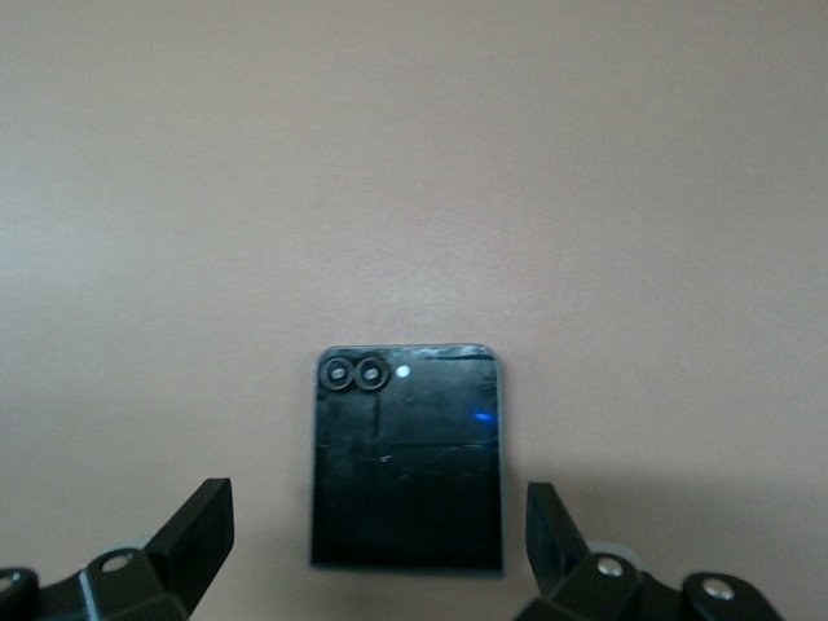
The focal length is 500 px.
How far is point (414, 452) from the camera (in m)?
0.19
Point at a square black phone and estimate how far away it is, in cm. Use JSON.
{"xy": [406, 466], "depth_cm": 19.0}
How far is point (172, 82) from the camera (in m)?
0.25
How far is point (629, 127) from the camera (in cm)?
21.3
